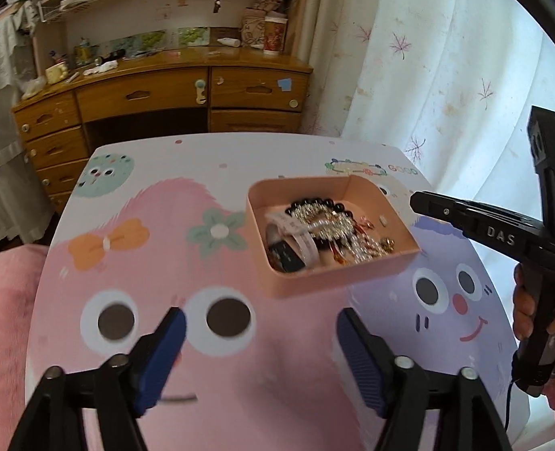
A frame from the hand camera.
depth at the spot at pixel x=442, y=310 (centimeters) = 25.5
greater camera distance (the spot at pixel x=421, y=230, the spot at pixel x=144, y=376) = spot at pixel x=421, y=230
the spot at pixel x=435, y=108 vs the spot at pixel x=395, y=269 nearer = spot at pixel x=395, y=269
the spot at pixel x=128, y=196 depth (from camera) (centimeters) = 29.6
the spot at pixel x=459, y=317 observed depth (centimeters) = 25.0
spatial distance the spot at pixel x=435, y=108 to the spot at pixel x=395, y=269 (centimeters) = 37.1
